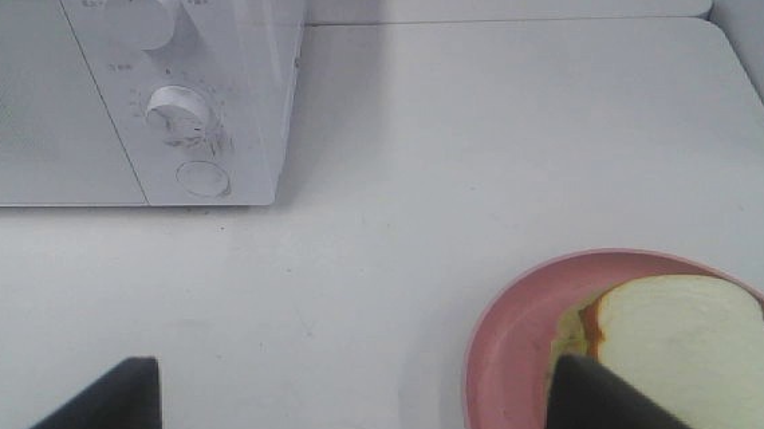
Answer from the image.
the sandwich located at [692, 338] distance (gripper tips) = 30.4 centimeters
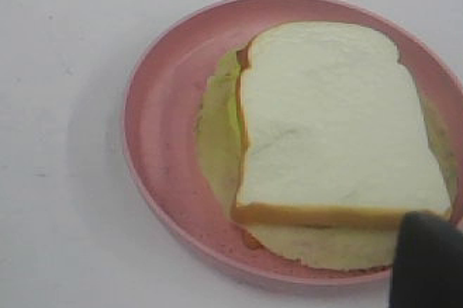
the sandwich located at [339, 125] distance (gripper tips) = 26.8 centimeters
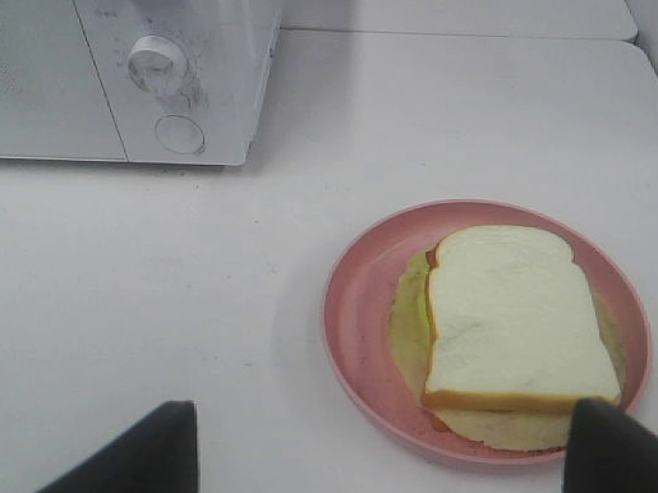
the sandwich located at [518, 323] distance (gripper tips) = 26.6 centimeters
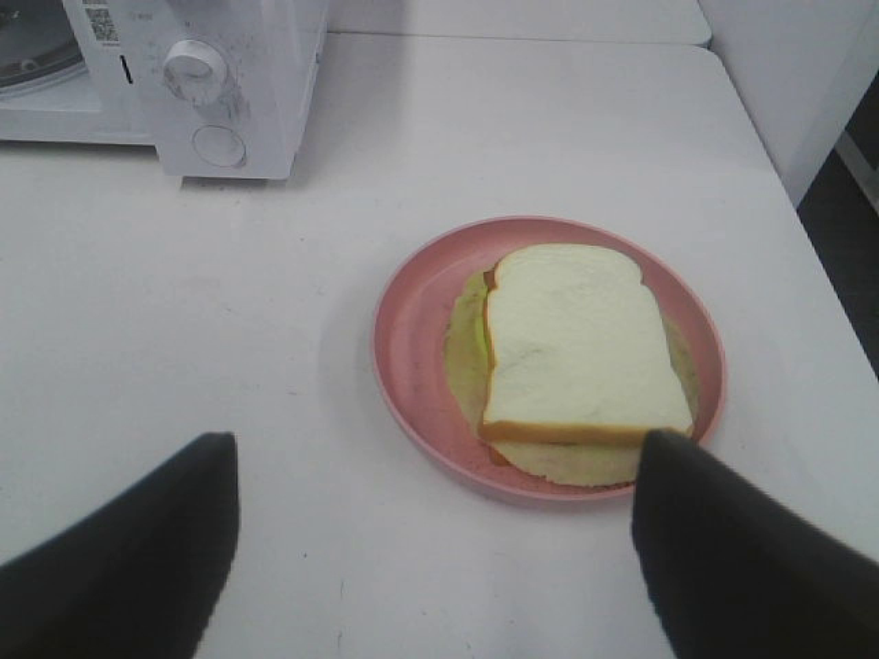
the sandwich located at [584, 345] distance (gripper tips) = 26.8 centimeters
